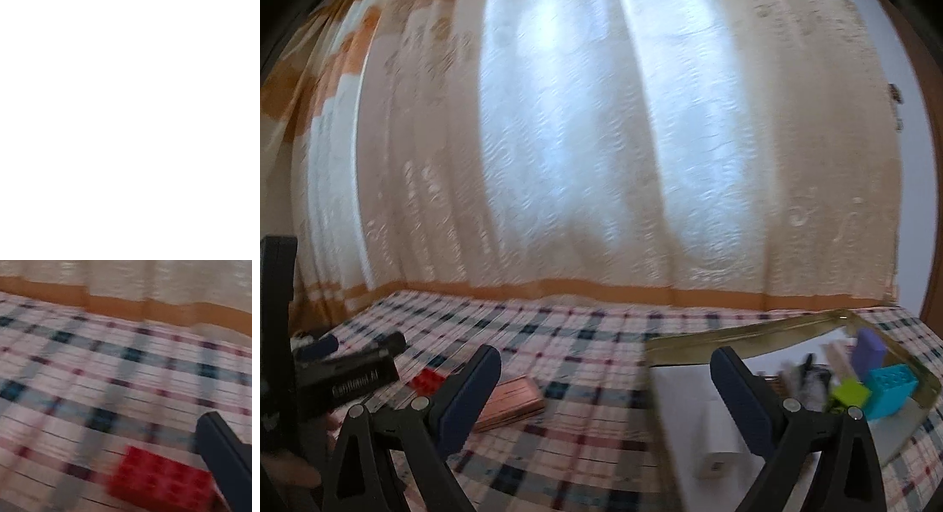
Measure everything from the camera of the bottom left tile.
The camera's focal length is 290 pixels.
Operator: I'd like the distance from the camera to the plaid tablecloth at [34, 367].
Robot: I'd estimate 27.6 centimeters.
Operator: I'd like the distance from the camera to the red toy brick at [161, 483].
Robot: I'd estimate 17.1 centimeters.
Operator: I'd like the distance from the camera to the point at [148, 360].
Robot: I'd estimate 31.4 centimeters.
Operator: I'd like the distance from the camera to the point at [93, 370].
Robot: I'd estimate 28.6 centimeters.
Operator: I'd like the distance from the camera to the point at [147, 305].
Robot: I'd estimate 36.8 centimeters.
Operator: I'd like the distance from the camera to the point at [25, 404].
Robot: I'd estimate 23.4 centimeters.
